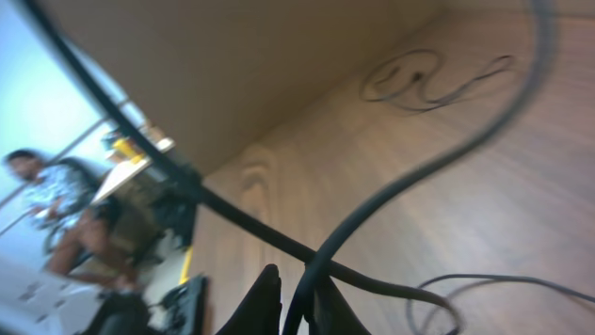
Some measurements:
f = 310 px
Is point (558, 259) farther from the camera than point (160, 206)?
No.
Distance of point (182, 205) from the lens?
217.0 centimetres.
Which would the camera see as farther away: point (126, 87) or point (526, 173)?
Point (126, 87).
How far from the camera would you say point (528, 205) is?
32.0 centimetres.
depth from camera for point (32, 117)
210.4 centimetres.
Work out how far point (32, 117) is from point (160, 206).
106.5 centimetres.
